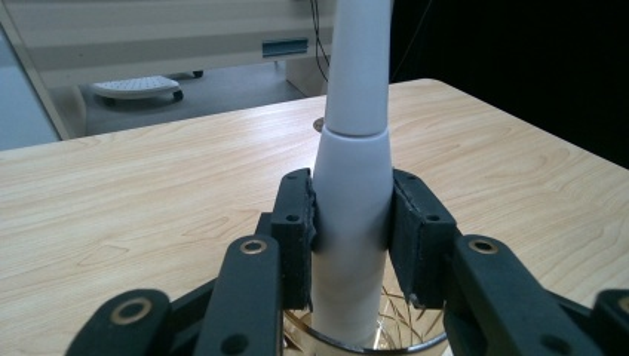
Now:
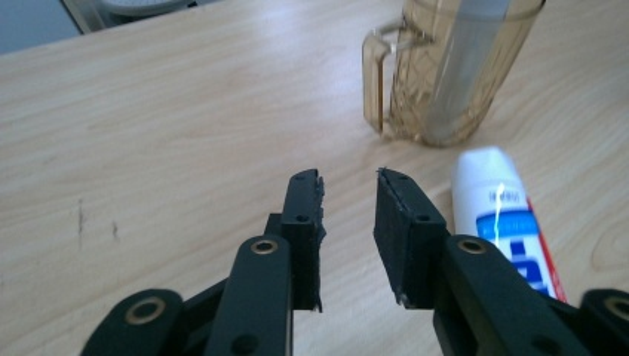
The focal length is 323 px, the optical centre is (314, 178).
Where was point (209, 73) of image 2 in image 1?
[66, 239]
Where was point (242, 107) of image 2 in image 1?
[76, 311]
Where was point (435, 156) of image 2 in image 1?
out of view
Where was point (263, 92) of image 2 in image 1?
[120, 283]
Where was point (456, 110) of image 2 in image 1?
out of view
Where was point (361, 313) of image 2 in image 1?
out of view
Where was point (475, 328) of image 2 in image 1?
on the gripper
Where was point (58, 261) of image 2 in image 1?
out of view
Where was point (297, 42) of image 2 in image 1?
[202, 197]
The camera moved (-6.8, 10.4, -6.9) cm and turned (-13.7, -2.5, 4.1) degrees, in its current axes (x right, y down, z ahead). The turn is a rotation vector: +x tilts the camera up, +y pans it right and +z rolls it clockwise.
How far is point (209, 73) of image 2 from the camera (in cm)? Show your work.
In image 1: (66, 239)
Lens distortion: small
Corrected for the turn = (66, 239) rotated by (13.7, 2.5, -4.1) degrees = (95, 177)
Shift in x = 95 - 209 = -114 px
Pixels from centre = 95 - 314 = -219 px
Depth = (focal length * move right - pixels from centre * move ahead) / shift = (323 * (-6.8) - (-219) * (-6.9)) / (-114) = (-2196.4 - 1511.1) / (-114) = -3707.5 / (-114) = 32.5 cm
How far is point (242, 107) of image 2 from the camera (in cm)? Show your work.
In image 1: (76, 311)
Lens distortion: small
Corrected for the turn = (76, 311) rotated by (13.7, 2.5, -4.1) degrees = (119, 239)
Shift in y = 239 - 107 = 132 px
Pixels from centre = 239 - 178 = 61 px
Depth = (focal length * move down - pixels from centre * move ahead) / shift = (323 * 10.4 - 61 * (-6.9)) / 132 = (3359.2 - (-420.9)) / 132 = 3780.1 / 132 = 28.6 cm
